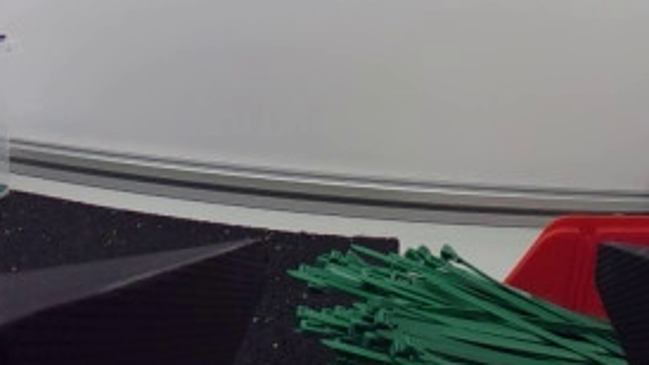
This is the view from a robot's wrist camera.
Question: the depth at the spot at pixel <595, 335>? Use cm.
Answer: 28.0 cm

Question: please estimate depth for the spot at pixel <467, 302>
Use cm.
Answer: 28.0 cm

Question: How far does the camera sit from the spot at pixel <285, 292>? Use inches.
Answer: 17.1 in

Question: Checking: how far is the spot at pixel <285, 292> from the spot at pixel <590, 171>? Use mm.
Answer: 406 mm

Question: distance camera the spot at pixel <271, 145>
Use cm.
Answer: 65.6 cm

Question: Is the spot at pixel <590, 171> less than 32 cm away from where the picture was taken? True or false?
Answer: false

